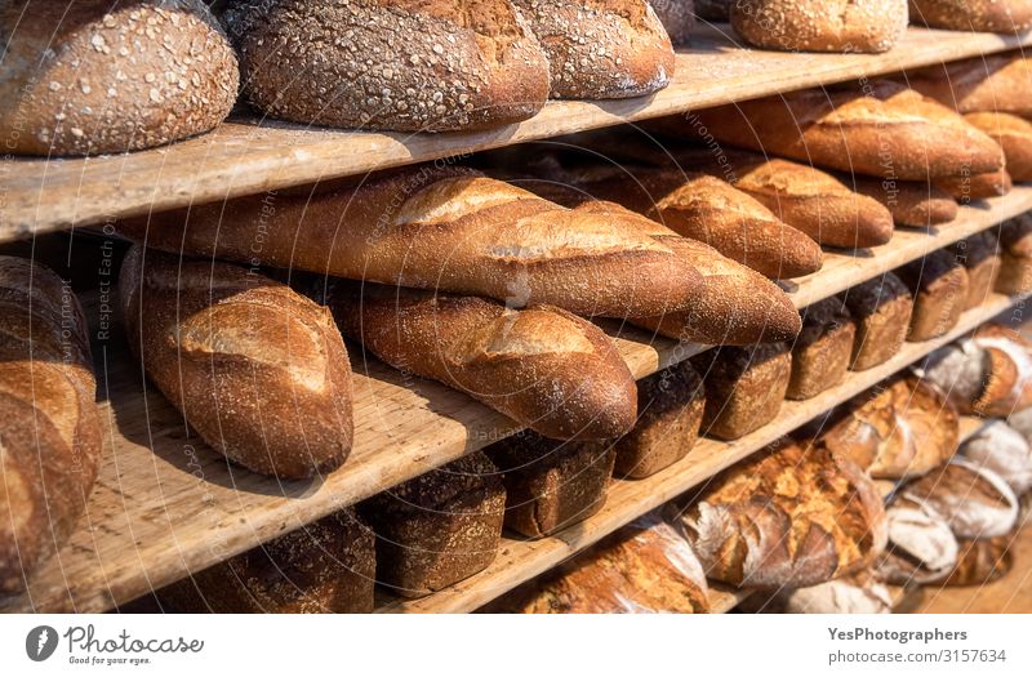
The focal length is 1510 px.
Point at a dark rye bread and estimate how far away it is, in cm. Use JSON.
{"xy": [437, 526], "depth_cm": 106.9}
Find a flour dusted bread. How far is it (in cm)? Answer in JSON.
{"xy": [240, 360], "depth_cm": 94.0}
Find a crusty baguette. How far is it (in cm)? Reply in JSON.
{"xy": [441, 244], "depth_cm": 103.8}
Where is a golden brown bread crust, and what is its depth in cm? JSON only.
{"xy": [498, 355], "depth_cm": 101.1}
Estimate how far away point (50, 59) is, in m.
0.865
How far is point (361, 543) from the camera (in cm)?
103.5
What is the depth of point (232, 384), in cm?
93.8
